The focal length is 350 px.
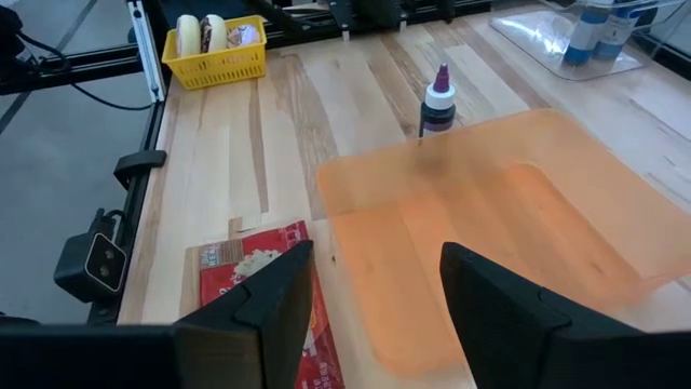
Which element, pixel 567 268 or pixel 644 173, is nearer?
pixel 567 268

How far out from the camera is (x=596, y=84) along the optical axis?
48.9cm

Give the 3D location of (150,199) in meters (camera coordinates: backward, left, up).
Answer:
(-0.402, 0.226, -0.003)

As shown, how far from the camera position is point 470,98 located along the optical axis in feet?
1.601

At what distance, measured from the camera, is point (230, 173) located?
0.422 meters

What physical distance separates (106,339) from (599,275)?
36.7 cm

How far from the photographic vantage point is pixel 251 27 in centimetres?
55.7

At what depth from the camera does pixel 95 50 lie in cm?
62.5

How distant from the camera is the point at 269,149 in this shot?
1.463ft

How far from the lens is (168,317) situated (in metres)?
0.304

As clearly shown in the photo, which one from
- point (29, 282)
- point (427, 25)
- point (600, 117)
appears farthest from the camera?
point (29, 282)

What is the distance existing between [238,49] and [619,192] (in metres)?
0.504

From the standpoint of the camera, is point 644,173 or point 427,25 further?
point 427,25

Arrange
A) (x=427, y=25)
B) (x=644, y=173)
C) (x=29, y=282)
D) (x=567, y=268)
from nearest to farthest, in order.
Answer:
(x=567, y=268) → (x=644, y=173) → (x=427, y=25) → (x=29, y=282)

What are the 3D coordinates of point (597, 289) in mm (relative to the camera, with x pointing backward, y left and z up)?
(-294, -214, -78)

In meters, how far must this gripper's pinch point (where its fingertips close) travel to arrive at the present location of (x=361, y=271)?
0.218

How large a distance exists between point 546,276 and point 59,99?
2.932m

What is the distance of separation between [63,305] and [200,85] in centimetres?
124.1

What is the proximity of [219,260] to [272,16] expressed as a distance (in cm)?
46.0

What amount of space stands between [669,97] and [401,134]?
1.184ft

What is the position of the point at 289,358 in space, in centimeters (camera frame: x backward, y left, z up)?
(-8.0, 1.3, -3.7)

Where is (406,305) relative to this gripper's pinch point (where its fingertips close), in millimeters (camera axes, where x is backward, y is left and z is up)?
(-188, -41, -73)

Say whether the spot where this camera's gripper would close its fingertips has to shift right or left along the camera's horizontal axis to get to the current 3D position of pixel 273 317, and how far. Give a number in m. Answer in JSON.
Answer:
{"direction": "left", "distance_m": 0.024}

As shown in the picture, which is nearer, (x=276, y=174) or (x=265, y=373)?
(x=265, y=373)

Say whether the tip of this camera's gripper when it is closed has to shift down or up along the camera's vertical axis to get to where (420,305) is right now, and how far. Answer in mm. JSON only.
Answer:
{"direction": "down", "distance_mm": 73}

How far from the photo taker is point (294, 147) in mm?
444

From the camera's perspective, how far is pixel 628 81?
48.7 cm
